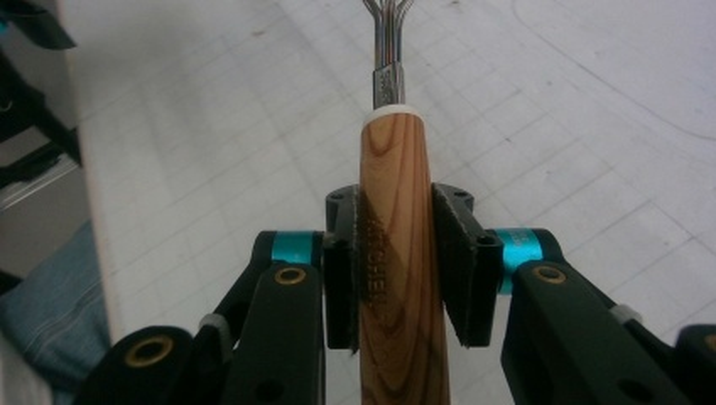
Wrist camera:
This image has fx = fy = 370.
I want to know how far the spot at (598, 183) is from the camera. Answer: 15.8 cm
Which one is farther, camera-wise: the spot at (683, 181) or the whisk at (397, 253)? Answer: the spot at (683, 181)
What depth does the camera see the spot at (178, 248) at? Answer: 19.8 cm
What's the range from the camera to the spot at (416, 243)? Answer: 8.6 cm
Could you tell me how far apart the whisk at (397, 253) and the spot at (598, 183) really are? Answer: 12.1 cm
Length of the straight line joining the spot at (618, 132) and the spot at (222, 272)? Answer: 19.9 cm
